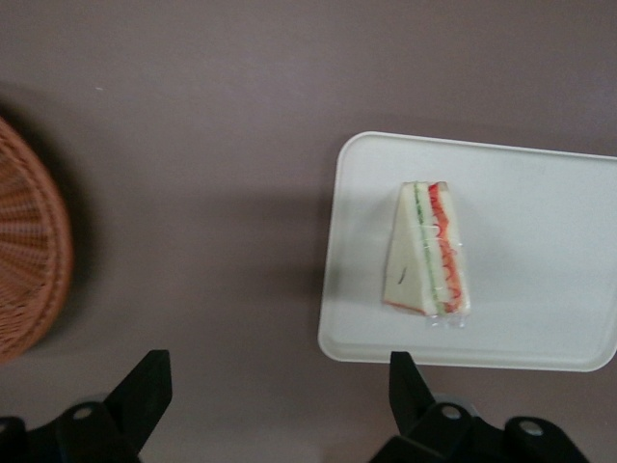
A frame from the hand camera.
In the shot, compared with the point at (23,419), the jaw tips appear higher.
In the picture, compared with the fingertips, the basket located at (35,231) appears higher.
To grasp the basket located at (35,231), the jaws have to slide left.
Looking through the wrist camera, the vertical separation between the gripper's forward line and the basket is 2.2cm up.
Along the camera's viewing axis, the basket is 38.0cm out.
